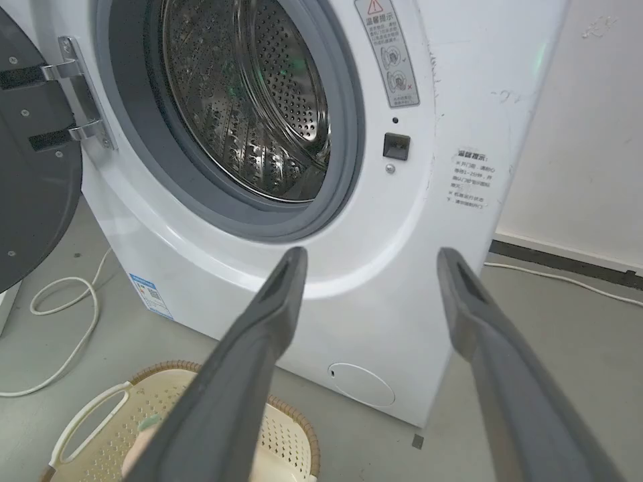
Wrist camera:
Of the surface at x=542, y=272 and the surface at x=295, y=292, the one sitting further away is the surface at x=542, y=272.
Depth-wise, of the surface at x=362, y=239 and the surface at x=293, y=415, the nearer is the surface at x=362, y=239.
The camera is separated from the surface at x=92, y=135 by 0.465 metres.
